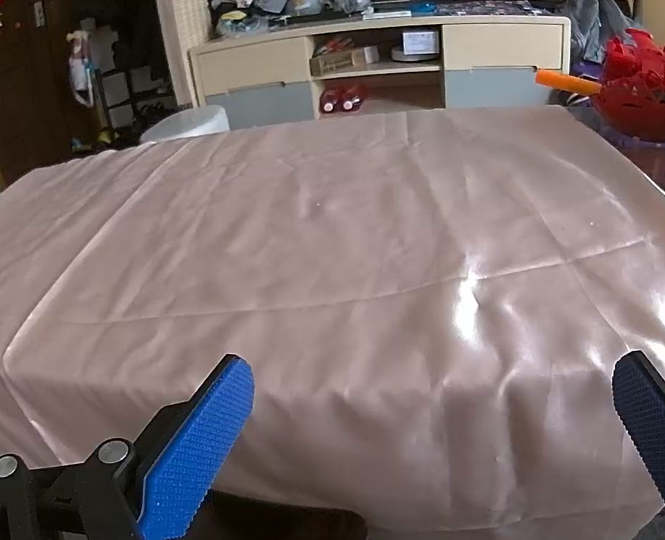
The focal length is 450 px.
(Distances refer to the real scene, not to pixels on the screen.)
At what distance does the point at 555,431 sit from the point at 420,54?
1586 mm

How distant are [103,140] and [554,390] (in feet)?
8.275

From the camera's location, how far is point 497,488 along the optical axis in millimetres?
279

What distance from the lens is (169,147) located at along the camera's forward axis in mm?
685

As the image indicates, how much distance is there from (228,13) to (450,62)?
0.989m

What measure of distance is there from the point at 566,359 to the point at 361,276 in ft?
0.528

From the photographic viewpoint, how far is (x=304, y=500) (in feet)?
1.101

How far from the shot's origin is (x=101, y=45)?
6.456 ft

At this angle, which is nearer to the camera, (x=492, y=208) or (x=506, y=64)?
(x=492, y=208)

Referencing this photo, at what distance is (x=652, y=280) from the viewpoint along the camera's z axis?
0.261 metres

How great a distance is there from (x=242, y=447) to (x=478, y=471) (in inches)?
6.33

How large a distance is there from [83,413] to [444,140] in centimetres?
50.0

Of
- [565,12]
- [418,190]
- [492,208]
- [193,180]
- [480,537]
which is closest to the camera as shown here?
[480,537]

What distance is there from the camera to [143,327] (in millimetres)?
328

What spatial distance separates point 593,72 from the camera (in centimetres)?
135.4

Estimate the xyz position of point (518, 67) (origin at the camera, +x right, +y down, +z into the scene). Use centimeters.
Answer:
(66.3, -75.2, 142.4)

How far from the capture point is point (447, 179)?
0.442 meters

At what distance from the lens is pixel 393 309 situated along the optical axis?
0.299 m

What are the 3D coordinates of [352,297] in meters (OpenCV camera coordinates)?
(0.014, 0.020, 0.318)

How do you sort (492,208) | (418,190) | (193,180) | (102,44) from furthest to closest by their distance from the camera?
(102,44), (193,180), (418,190), (492,208)

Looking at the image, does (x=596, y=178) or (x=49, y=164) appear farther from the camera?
(x=49, y=164)

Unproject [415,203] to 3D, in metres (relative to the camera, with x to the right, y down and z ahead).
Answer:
(0.078, -0.063, 0.415)

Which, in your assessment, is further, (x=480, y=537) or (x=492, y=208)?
(x=492, y=208)
